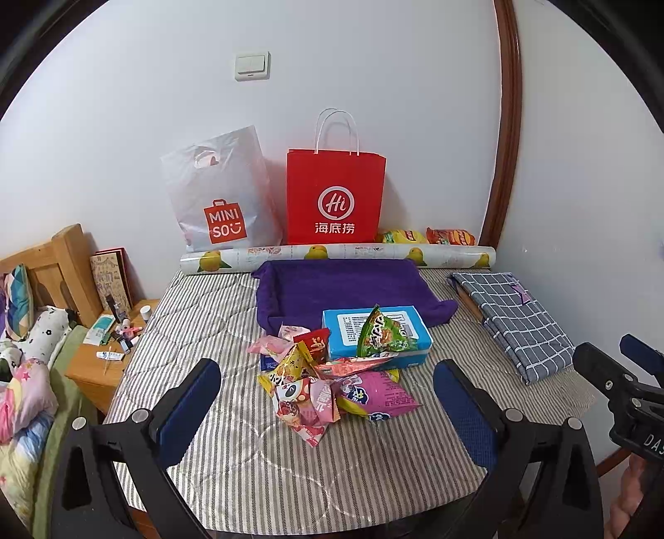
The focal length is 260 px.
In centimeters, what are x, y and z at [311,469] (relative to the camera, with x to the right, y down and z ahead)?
(-1.9, 21.2, 24.2)

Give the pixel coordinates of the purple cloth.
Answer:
(344, 290)

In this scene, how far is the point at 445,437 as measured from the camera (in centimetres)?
27.5

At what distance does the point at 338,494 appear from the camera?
8.54 inches

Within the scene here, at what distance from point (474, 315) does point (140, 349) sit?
68.0 centimetres

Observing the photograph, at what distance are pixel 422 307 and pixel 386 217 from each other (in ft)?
1.178

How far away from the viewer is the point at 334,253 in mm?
587

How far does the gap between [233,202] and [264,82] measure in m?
0.340

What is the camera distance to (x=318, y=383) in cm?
26.9

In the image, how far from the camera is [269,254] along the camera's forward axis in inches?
22.15

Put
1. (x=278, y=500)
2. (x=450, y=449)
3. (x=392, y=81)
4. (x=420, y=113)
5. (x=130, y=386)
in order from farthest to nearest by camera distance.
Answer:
(x=420, y=113) → (x=392, y=81) → (x=130, y=386) → (x=450, y=449) → (x=278, y=500)

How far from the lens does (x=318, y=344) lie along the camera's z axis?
34.3cm

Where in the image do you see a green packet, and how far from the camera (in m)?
(384, 334), 0.309 m

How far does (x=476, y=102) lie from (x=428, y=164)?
0.298m

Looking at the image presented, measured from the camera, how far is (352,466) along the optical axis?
0.248 m

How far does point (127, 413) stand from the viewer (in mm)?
253

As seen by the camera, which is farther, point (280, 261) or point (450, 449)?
point (280, 261)

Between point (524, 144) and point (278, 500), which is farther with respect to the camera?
point (524, 144)

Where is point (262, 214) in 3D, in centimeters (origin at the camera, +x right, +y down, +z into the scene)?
(-14.8, -16.7, 55.1)
